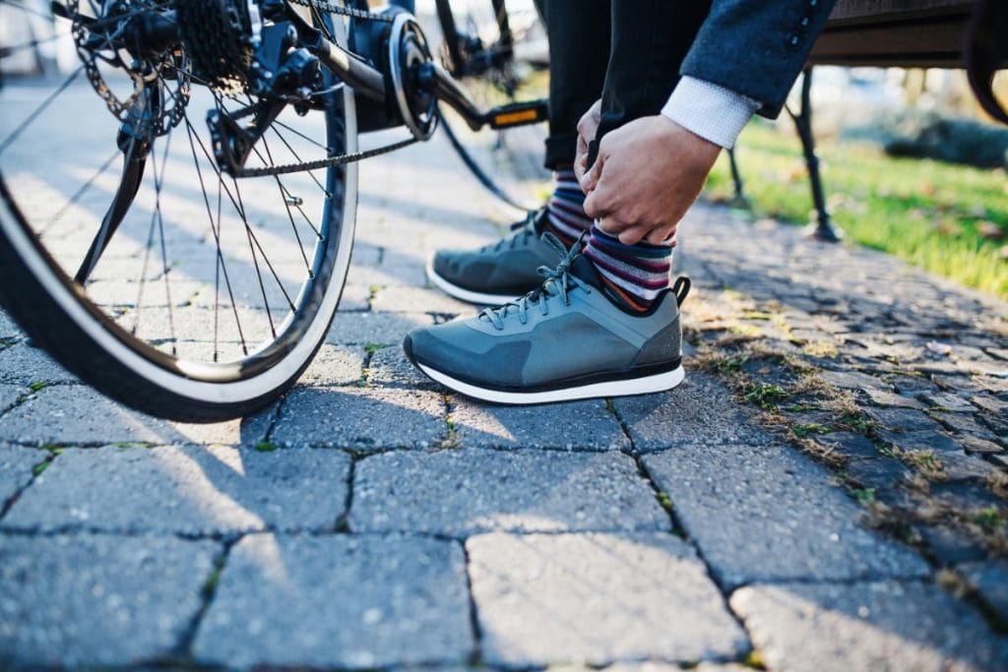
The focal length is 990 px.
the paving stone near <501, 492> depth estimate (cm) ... 91.5
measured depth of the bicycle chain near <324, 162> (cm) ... 103.7
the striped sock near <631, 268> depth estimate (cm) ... 110.4
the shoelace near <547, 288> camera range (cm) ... 113.7
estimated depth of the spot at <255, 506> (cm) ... 87.3
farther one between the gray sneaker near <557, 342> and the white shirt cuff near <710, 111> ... gray sneaker
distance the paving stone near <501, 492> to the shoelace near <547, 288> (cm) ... 30.3
